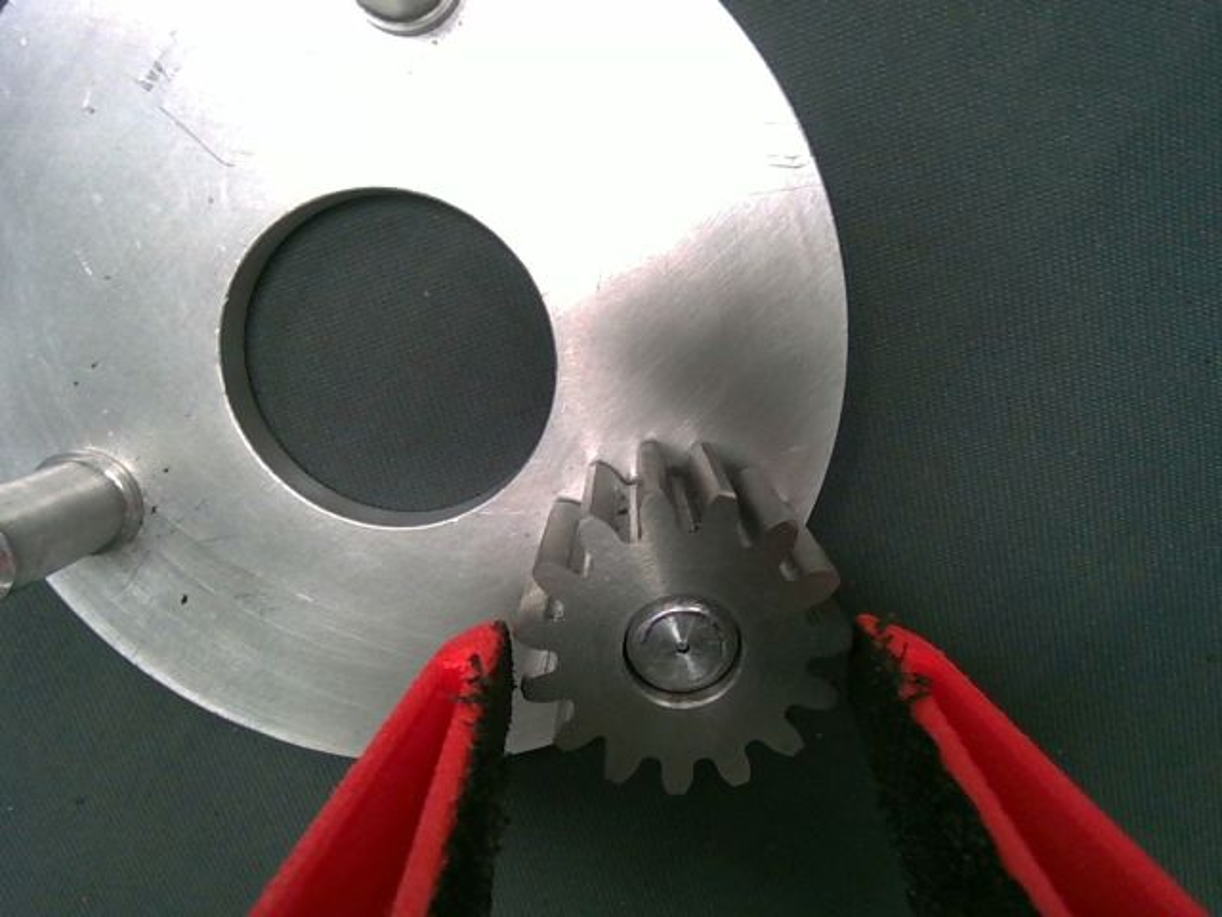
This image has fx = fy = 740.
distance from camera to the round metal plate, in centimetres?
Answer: 10.4
